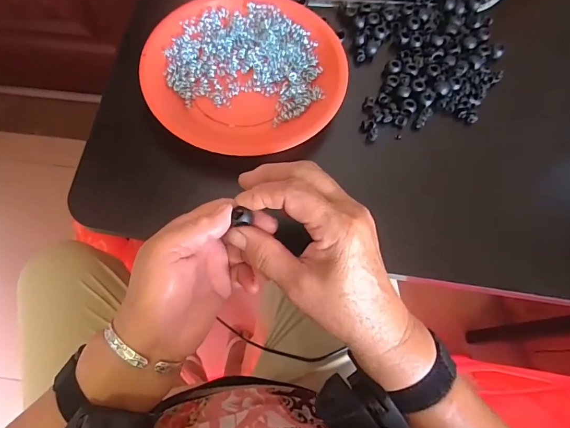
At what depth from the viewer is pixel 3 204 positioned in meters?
1.151

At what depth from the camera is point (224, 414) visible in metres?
0.334

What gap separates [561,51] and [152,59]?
506mm

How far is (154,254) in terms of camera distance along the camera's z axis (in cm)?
23.7

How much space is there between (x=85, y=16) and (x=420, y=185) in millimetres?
889

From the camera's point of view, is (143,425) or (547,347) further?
(547,347)

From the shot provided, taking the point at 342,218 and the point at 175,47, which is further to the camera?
the point at 175,47

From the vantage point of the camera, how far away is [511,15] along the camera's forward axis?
0.580m

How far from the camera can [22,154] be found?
3.722ft

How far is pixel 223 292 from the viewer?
0.299 m

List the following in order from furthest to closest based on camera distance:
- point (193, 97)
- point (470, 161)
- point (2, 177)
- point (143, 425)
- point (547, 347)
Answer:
point (2, 177) > point (547, 347) > point (470, 161) > point (193, 97) > point (143, 425)

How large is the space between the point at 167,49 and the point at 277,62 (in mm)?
112

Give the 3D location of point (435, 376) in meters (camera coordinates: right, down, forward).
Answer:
(0.095, 0.106, 0.275)

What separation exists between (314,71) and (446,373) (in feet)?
0.920

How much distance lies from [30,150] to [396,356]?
1.292 m

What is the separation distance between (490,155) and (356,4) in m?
0.351

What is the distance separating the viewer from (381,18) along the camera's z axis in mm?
431

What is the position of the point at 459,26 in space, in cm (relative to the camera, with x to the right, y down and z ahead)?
(18.1, -19.9, 43.6)

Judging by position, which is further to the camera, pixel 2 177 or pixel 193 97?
pixel 2 177

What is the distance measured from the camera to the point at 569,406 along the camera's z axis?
60.9 cm

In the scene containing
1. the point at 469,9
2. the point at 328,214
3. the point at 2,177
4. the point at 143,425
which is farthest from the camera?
the point at 2,177

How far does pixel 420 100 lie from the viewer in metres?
0.397

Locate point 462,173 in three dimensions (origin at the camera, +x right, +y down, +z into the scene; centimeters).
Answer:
(28.9, -6.9, 69.6)
